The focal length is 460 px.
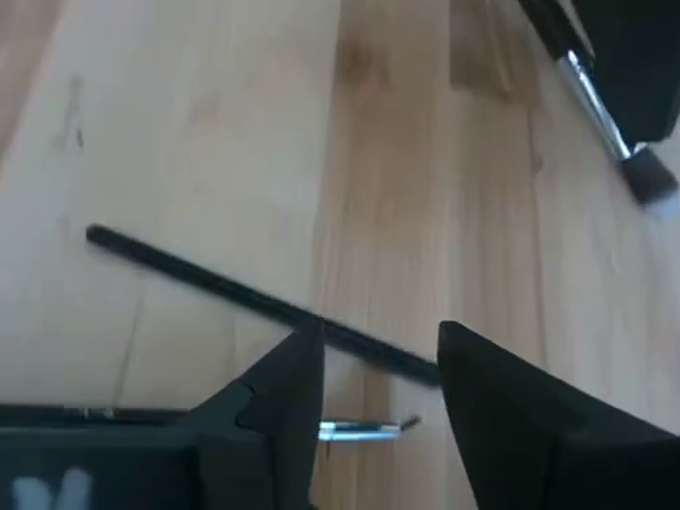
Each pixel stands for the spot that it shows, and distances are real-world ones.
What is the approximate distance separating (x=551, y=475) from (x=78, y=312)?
0.108 m

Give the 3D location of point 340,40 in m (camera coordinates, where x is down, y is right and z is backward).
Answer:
(-0.077, 0.000, -0.164)

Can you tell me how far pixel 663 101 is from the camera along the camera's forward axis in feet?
0.492

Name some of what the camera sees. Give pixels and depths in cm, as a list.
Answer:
- silvery ferrule [356,431]: 12.1 cm
- black handle [223,291]: 12.3 cm

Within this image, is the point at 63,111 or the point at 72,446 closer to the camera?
the point at 72,446

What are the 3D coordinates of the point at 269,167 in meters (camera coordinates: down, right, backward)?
(-0.027, -0.022, -0.141)

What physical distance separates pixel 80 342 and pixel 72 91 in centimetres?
7.5

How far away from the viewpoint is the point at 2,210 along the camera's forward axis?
119 millimetres

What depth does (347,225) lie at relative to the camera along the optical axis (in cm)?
14.1

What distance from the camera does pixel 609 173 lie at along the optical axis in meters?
0.173

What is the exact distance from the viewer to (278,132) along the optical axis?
146 millimetres

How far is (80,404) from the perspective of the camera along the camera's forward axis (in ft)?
0.352

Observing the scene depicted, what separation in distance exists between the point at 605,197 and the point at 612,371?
0.210ft

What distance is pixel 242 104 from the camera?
0.146 m

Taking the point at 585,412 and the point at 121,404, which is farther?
the point at 121,404

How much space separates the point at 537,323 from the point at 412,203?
55 millimetres

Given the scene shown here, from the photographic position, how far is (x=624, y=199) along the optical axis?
0.559 feet
